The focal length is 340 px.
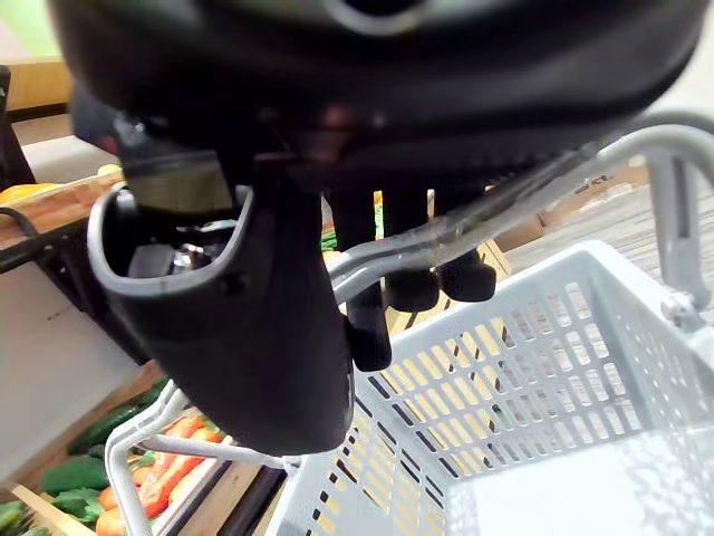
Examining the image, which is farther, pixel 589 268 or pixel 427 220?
pixel 589 268

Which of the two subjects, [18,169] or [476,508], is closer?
[476,508]

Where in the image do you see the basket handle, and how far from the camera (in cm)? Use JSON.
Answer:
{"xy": [658, 140], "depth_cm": 6.8}

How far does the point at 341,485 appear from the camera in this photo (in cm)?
25.9

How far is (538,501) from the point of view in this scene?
285 mm

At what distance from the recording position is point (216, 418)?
7.7 centimetres

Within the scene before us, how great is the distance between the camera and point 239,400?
0.07 m

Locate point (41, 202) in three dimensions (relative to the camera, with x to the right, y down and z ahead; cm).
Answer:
(-57.3, -12.3, 59.0)

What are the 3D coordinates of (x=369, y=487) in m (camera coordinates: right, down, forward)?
(0.004, 0.176, 0.276)

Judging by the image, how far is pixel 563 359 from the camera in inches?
10.65

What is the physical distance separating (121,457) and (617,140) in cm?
22.5

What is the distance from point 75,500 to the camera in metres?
0.47

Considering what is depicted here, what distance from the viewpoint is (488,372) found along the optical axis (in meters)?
0.30

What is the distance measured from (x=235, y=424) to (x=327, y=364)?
0.083ft

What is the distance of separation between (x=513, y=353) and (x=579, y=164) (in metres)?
0.25

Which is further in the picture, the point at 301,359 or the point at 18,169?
the point at 18,169

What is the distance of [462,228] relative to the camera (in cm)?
7.9

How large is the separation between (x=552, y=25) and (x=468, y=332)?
0.893 feet
